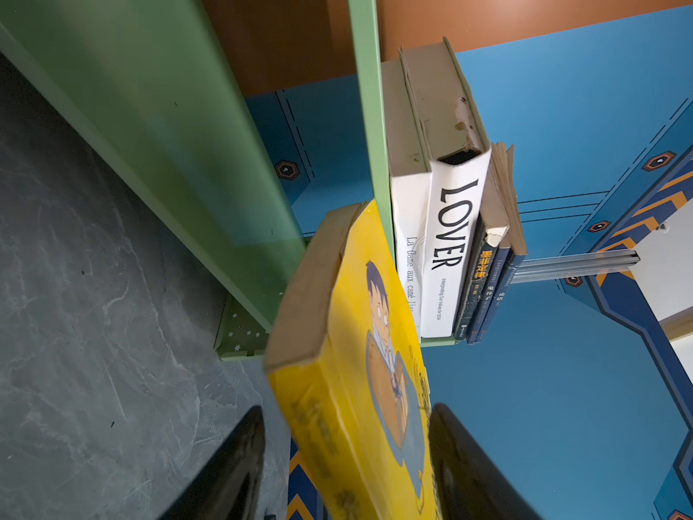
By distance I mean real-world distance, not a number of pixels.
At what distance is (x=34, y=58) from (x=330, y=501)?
7.90 inches

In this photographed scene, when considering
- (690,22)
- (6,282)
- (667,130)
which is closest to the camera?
(6,282)

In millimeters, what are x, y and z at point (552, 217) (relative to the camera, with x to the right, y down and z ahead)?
(477, -91, 665)

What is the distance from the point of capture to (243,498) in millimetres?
66

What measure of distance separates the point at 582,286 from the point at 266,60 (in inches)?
36.38

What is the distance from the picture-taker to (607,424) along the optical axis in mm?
653

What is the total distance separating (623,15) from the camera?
0.340 meters

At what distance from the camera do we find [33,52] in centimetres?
12.9

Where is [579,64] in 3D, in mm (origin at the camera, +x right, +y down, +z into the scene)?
(314, -246, 384)

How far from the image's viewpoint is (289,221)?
0.455 meters

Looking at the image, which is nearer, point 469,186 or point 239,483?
point 239,483

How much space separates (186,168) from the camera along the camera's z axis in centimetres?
22.5

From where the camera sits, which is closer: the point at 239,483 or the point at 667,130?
the point at 239,483

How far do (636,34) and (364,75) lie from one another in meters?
0.458

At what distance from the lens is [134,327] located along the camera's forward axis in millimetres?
310

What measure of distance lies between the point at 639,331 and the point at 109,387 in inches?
41.75

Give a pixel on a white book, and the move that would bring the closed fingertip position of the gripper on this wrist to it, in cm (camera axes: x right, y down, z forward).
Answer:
(412,279), offset (6.1, -3.2, 17.6)

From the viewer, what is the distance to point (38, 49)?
13.1cm
